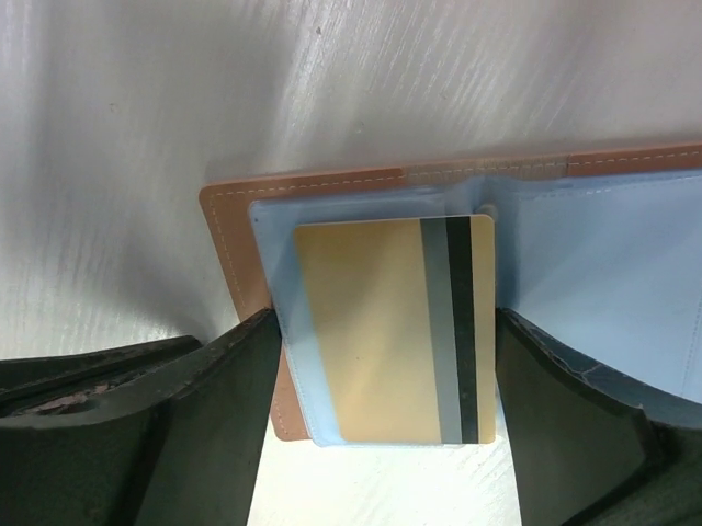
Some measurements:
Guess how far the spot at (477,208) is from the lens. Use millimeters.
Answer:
127 millimeters.
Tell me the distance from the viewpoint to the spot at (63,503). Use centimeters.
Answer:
5.8 centimeters.
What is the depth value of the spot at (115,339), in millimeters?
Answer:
172 millimeters.
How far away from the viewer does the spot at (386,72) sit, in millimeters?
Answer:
116 millimeters.
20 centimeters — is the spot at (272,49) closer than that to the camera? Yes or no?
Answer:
Yes.
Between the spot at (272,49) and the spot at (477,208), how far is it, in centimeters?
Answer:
6.6 centimeters.
